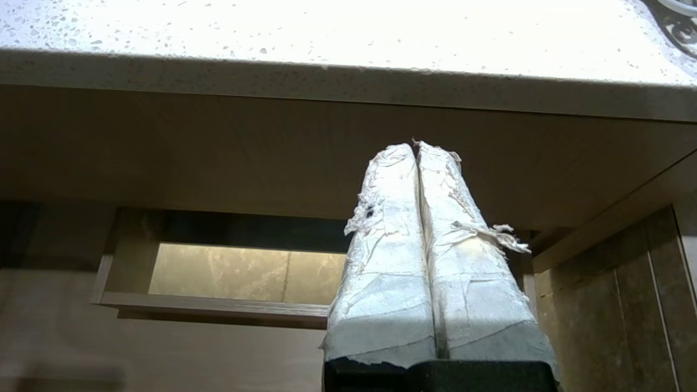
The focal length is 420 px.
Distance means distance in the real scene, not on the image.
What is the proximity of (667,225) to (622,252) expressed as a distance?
0.09 metres

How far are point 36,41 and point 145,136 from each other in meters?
0.14

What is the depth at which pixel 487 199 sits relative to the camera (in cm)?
45.5

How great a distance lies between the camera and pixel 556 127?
29.8 cm

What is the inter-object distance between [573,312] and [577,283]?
0.05m

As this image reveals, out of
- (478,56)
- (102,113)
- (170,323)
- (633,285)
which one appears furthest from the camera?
(170,323)

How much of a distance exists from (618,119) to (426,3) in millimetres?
163

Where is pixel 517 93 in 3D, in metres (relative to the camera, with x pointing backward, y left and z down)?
(-0.243, -0.102, -0.062)

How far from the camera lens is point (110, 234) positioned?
63.9 centimetres

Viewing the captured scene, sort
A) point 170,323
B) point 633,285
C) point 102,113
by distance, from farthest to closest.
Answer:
point 170,323 > point 633,285 > point 102,113

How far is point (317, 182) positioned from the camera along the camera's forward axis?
448mm

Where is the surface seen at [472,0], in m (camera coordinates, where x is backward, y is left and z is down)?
(-0.244, -0.075, -0.118)

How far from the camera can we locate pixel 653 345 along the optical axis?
18.32 inches

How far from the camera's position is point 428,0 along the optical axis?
245 mm

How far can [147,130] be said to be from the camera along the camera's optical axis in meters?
0.37

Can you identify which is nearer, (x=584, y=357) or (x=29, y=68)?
(x=29, y=68)

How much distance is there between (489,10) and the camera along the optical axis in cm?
24.2

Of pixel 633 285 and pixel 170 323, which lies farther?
pixel 170 323

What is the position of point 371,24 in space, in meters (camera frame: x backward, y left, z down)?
(-0.238, -0.014, -0.099)

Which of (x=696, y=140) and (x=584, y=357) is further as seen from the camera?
(x=584, y=357)

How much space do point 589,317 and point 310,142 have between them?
51.3 cm

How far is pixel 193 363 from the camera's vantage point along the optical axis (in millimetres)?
675

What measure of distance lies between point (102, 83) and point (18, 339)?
2.076 ft
